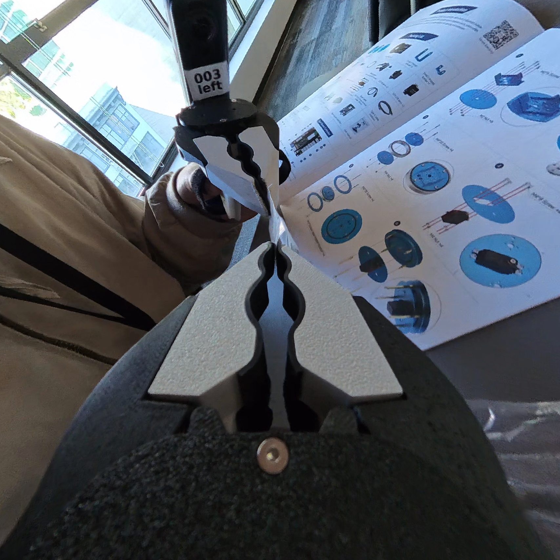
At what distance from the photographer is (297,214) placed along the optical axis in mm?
289

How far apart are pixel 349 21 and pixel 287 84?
0.782 m

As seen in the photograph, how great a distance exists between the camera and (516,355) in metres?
0.146

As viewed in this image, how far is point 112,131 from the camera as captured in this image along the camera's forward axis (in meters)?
1.702

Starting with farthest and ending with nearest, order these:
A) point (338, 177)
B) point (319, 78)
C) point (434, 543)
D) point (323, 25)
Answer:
point (323, 25)
point (319, 78)
point (338, 177)
point (434, 543)

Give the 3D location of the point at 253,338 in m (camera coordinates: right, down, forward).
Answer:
(-0.008, 0.017, 0.079)

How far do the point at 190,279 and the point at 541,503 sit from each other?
35.9cm

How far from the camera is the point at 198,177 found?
23.6 centimetres

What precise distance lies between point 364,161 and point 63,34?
2195 mm

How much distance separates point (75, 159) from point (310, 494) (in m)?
0.423

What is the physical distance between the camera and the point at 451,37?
0.263 metres

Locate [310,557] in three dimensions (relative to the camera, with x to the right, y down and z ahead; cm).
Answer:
(0.4, 4.1, 4.0)

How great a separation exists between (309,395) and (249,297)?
0.039 m

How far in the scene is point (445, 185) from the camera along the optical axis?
0.215 m

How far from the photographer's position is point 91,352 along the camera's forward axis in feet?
0.811

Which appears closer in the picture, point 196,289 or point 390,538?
point 390,538

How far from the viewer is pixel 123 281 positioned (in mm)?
299

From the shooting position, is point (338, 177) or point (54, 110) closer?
point (338, 177)

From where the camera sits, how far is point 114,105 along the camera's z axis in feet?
5.625

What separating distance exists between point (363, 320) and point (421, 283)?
0.418 ft

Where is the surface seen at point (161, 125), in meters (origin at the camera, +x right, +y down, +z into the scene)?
(-0.927, -1.215, 2.032)

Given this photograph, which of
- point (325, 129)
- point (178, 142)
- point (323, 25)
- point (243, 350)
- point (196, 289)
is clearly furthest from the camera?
point (323, 25)
